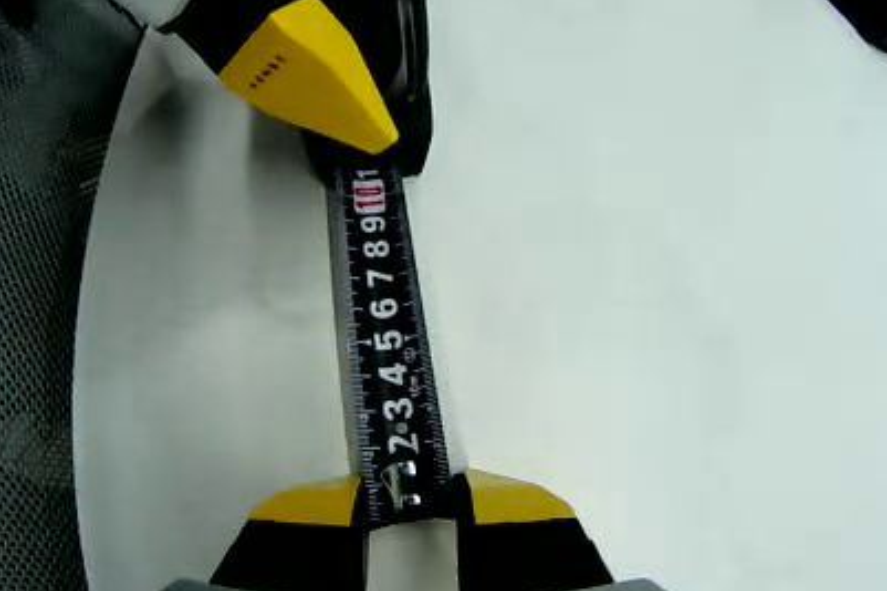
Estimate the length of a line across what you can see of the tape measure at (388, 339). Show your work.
Actual size ≈ 2.5 cm
Edges: (341, 347), (426, 333)
Size in pixels = √((426 − 341)² + (347 − 333)²) = 86 px
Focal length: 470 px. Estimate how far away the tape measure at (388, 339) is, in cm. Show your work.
Depth = focal length × actual size / size in pixels = 470 × 2.5 / 86 = 13.7 cm
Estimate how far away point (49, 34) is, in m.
0.178
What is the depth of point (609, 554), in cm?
11.4
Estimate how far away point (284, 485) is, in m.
0.129
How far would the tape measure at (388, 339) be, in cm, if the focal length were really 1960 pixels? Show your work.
Depth = focal length × actual size / size in pixels = 1960 × 2.5 / 86 = 57.0 cm
